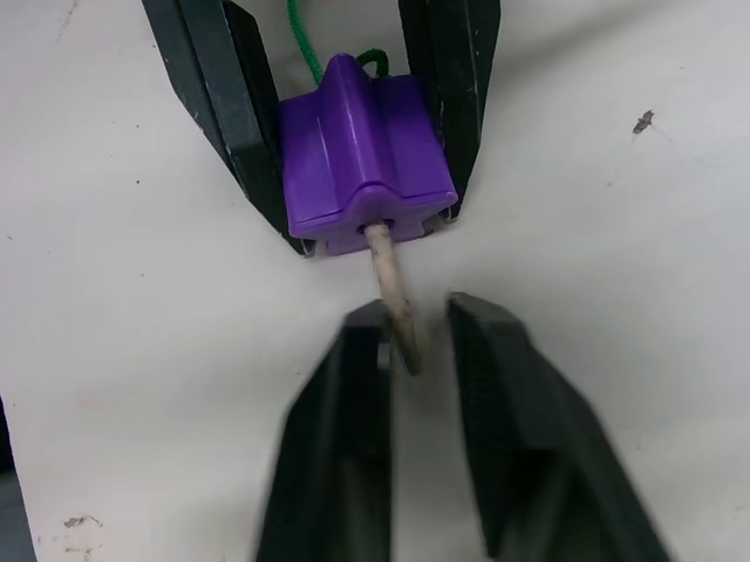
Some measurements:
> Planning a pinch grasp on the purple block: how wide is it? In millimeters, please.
30 mm
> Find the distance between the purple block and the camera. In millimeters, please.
80 mm
